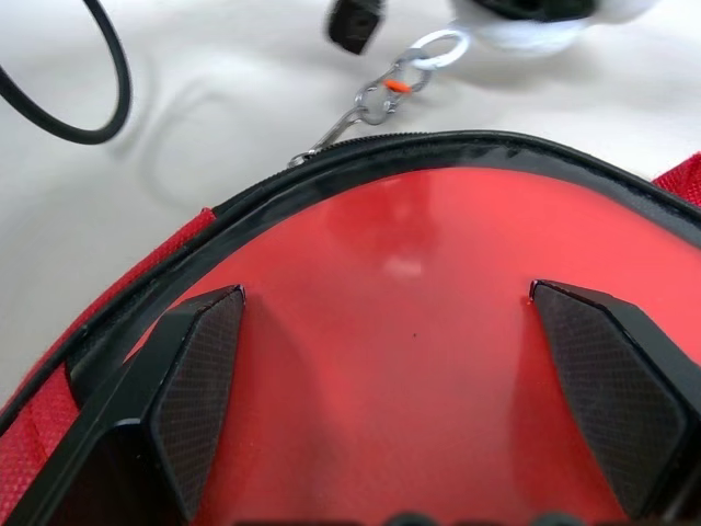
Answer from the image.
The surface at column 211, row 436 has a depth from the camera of three inches.
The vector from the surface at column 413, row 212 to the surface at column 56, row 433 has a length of four inches.
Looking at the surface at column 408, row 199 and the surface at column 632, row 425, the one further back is the surface at column 408, row 199.
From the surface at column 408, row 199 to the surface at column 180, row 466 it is three inches.
